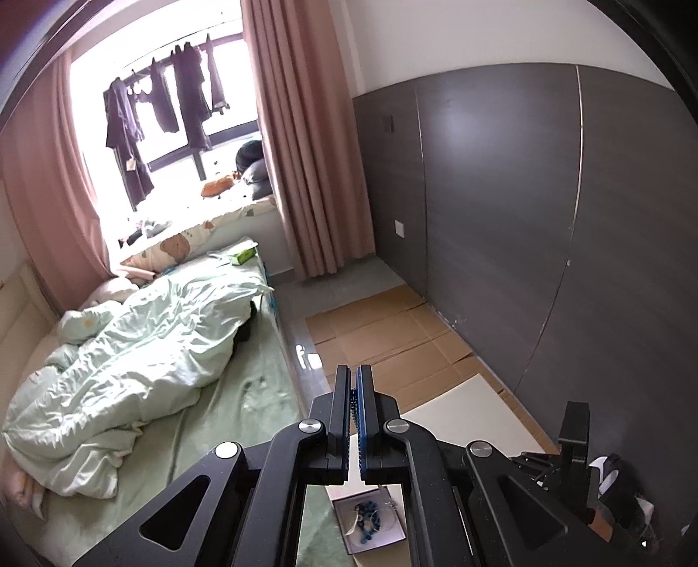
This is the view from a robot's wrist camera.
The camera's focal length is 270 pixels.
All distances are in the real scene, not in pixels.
Prompt: Estimate the distance that separates the point at [551, 414] and the point at [500, 182].
Response: 33.5 inches

Prompt: Estimate the distance that separates the point at [419, 383] and the point at [322, 387].
Response: 17.2 inches

Prompt: Estimate the distance that separates the point at [374, 507] and the point at [358, 353].
Response: 36.6 inches

Prompt: Is the point at [320, 408] more distant from the camera than 7 inches?
Response: No

Prompt: What's the z-distance of the point at [358, 353] from the camera?
Response: 51.6 inches

Prompt: Work out how far the point at [322, 387] is from the camera's viewpoint.
Response: 46.6 inches

Prompt: Is the point at [419, 383] nearer the camera than the point at [374, 507] is?
Response: No

Prompt: Tell me the distance from the viewpoint to the point at [500, 182].
Response: 27.7 inches

